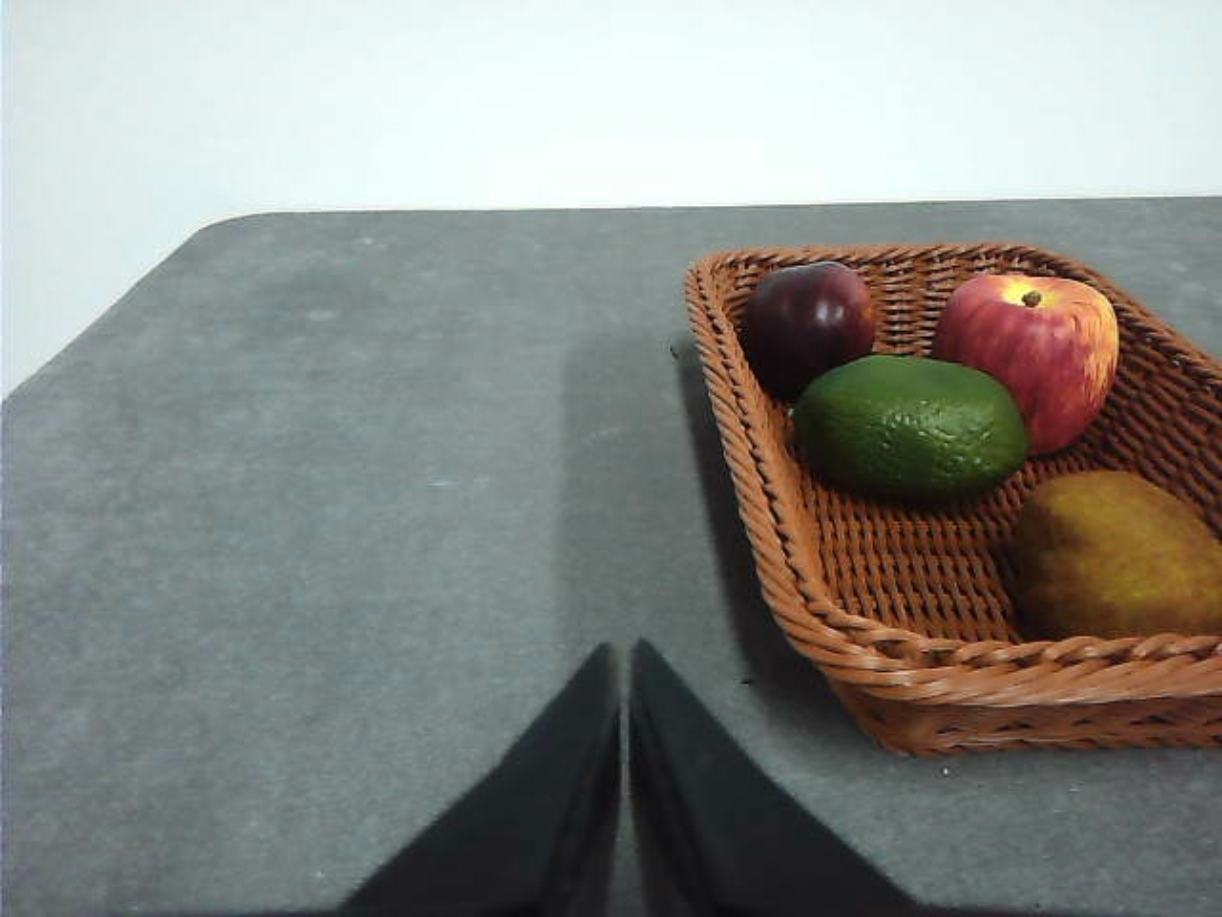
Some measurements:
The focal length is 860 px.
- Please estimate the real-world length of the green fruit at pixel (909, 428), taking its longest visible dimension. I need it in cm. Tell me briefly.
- close to 8.4 centimeters
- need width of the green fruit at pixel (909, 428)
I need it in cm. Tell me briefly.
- Best guess: 5.4 centimeters.
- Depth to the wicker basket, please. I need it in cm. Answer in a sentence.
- I'd say 29.7 centimeters.
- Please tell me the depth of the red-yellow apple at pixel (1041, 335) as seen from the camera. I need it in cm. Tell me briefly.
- 33.3 centimeters, roughly.
